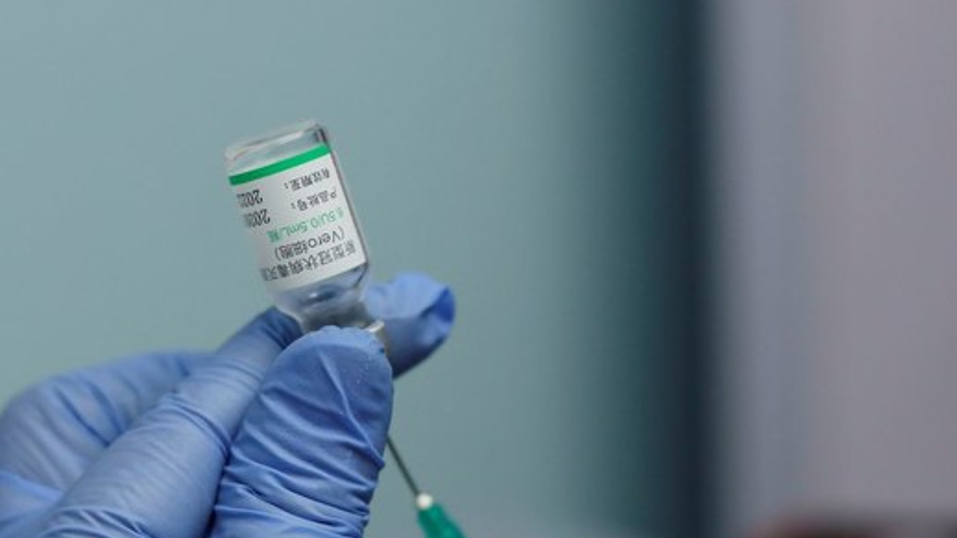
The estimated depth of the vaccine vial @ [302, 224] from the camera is 29.0 centimetres.
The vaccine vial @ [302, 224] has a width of 1.6 centimetres.
